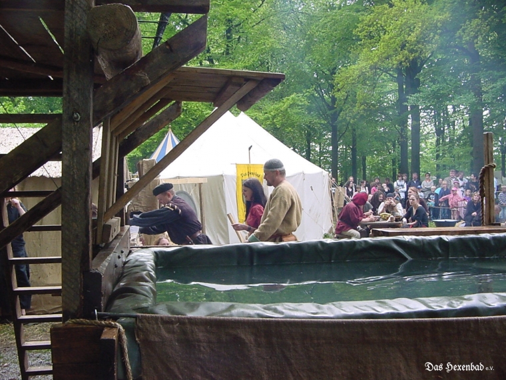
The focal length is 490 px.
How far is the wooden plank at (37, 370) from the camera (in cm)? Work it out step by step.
Endpoints: (25, 371), (52, 370)
Physical size ≈ 19.3 cm
Size in pixels = sqrt((52 - 25)^2 + (371 - 370)^2) = 27 px
Distance from the camera = focal length * physical size / size in pixels = 490 * 19.3 / 27 = 350.3 cm
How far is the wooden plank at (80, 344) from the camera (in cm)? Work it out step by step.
Endpoints: (50, 333), (102, 333)
Physical size ≈ 19.7 cm
Size in pixels = 102 - 50 = 52 px
Distance from the camera = focal length * physical size / size in pixels = 490 * 19.7 / 52 = 185.6 cm
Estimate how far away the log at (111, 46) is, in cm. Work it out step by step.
Endpoints: (95, 6), (120, 72)
Physical size ≈ 25.9 cm
Size in pixels = sqrt((120 - 95)^2 + (72 - 6)^2) = 71 px
Distance from the camera = focal length * physical size / size in pixels = 490 * 25.9 / 71 = 178.7 cm
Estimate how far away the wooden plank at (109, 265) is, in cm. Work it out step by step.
Endpoints: (128, 225), (84, 314)
Physical size ≈ 42.3 cm
Size in pixels = sqrt((128 - 84)^2 + (314 - 225)^2) = 99 px
Distance from the camera = focal length * physical size / size in pixels = 490 * 42.3 / 99 = 209.4 cm
